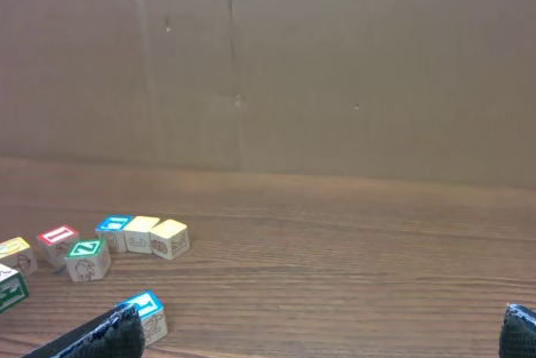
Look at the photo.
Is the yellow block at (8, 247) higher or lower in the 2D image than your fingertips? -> higher
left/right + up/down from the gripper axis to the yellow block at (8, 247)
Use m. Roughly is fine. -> 0.32m left / 0.14m down
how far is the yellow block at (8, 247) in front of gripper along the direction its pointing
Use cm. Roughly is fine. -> 24cm
